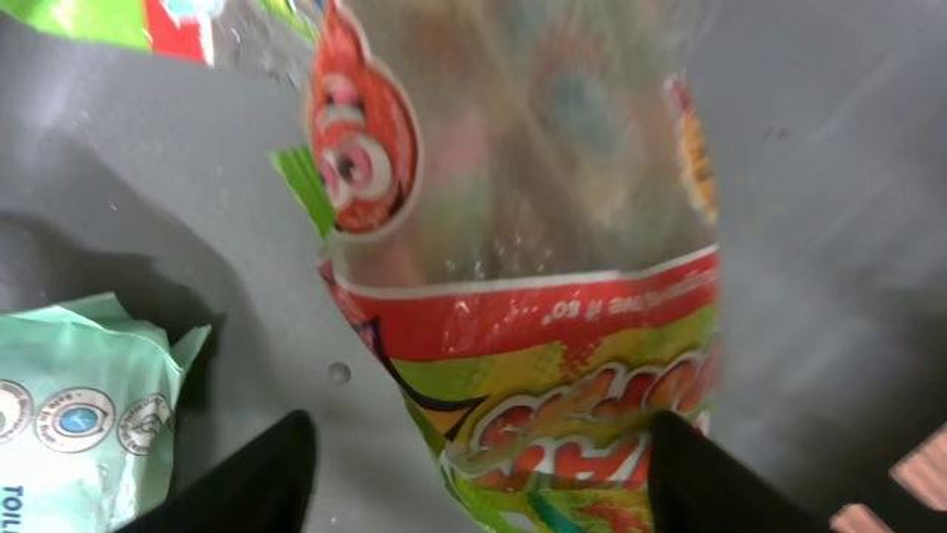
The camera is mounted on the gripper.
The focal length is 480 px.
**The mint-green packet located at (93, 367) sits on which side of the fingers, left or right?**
left

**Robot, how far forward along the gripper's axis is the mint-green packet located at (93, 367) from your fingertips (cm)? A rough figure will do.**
2

